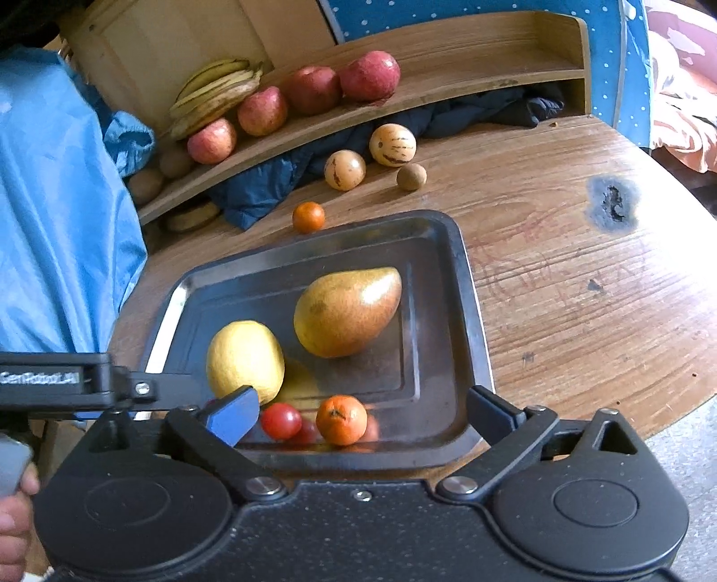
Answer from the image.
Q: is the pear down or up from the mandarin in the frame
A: up
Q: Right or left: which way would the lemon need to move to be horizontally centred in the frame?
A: right
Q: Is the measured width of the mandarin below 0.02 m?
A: no
